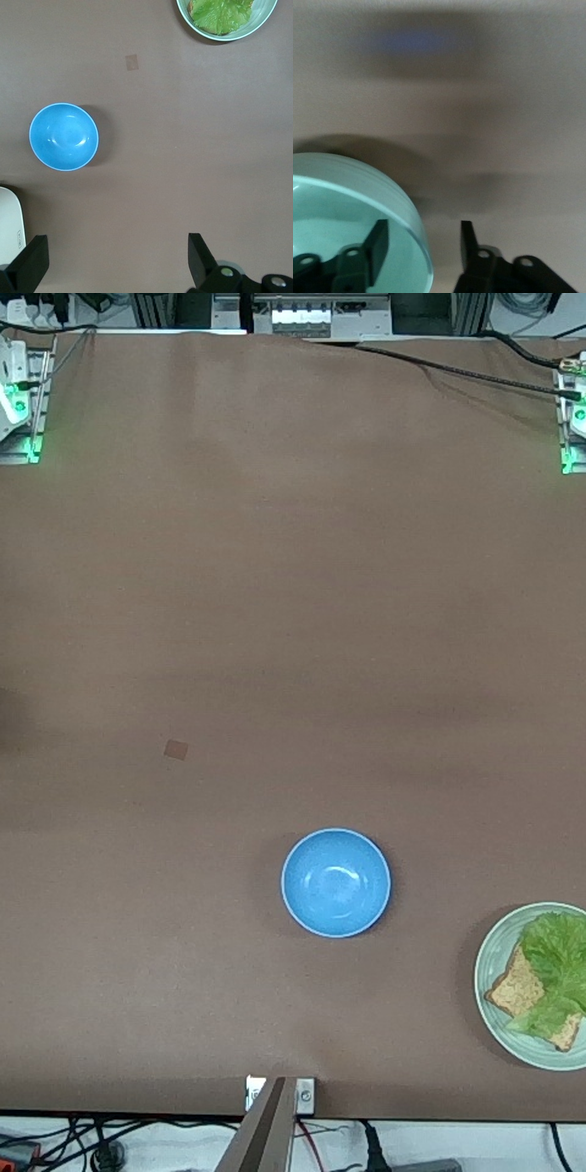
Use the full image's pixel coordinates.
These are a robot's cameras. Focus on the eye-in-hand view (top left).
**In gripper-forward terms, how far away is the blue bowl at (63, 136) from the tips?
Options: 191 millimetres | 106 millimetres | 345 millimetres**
345 millimetres

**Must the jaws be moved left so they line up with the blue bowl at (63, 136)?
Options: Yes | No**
Yes

